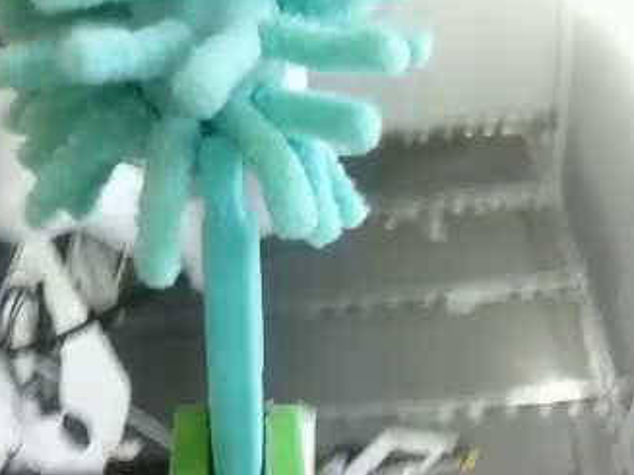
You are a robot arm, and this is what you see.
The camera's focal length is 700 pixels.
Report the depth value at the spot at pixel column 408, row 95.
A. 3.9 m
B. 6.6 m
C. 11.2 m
A
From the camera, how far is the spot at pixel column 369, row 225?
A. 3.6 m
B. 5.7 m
A
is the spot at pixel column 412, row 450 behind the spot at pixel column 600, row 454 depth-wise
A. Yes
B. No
B
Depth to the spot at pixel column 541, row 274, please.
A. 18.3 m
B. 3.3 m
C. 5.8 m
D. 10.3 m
B
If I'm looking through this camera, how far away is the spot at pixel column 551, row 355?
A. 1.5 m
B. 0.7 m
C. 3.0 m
C
